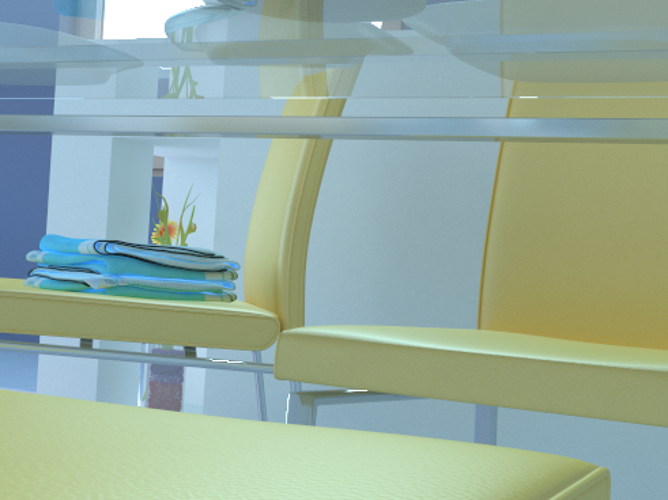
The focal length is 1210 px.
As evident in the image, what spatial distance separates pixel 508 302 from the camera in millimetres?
1246

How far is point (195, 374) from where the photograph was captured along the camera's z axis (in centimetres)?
239

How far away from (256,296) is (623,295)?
21.9 inches

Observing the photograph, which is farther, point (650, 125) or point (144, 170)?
point (144, 170)

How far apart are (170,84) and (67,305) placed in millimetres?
329

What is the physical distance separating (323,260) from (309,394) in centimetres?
95

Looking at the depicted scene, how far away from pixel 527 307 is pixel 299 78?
16.0 inches

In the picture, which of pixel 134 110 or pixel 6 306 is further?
pixel 134 110

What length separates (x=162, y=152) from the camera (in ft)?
7.65

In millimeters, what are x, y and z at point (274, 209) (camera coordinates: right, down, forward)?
(-77, -51, 1541)

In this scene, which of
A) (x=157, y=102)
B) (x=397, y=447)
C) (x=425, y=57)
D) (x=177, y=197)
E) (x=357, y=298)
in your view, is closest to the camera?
(x=397, y=447)

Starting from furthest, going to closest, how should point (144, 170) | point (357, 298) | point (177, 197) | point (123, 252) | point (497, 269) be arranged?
point (177, 197) → point (144, 170) → point (357, 298) → point (123, 252) → point (497, 269)

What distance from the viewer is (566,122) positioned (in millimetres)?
916

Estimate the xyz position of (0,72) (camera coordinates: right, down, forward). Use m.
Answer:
(-0.29, -0.15, 1.04)

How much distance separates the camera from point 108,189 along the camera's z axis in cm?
207

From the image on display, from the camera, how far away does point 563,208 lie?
1.24 metres

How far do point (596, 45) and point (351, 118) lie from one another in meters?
0.28

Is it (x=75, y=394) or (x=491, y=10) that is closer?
(x=491, y=10)

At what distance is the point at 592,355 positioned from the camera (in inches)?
34.1

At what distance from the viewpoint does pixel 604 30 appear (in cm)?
71

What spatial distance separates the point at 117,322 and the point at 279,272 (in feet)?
0.61

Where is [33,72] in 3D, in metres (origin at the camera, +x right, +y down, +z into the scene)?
(-0.26, -0.15, 1.03)

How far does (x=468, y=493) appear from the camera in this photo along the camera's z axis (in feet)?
0.94
